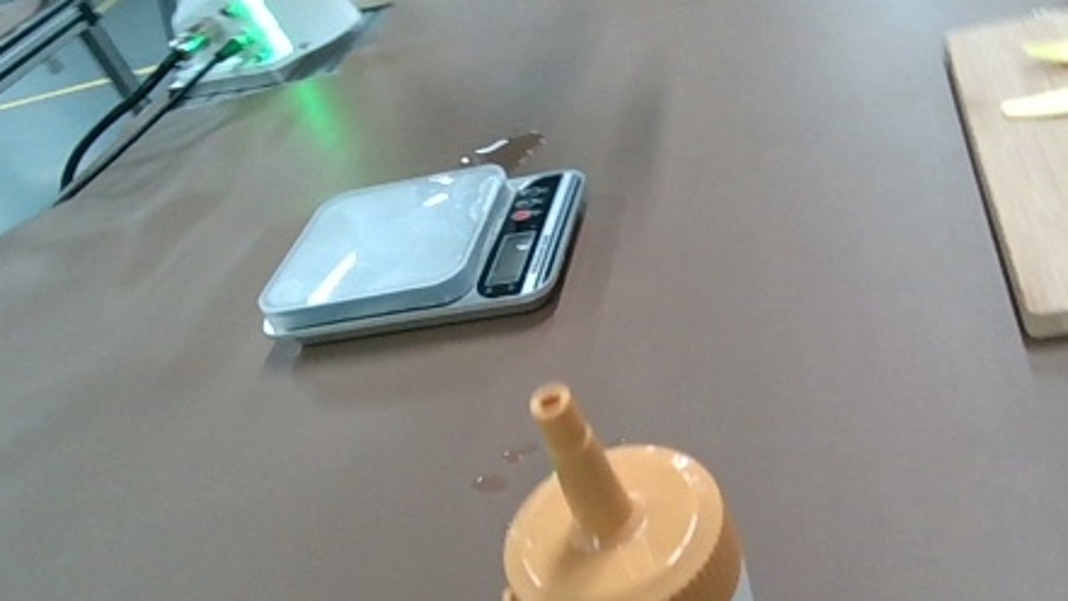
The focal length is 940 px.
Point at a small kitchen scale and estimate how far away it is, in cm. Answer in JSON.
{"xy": [463, 243], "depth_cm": 58.6}
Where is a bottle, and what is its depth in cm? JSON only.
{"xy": [626, 570], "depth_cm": 20.3}
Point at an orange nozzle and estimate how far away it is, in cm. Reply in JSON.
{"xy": [599, 498], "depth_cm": 20.3}
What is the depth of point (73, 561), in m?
0.516
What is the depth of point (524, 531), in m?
0.219
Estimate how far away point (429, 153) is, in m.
0.787
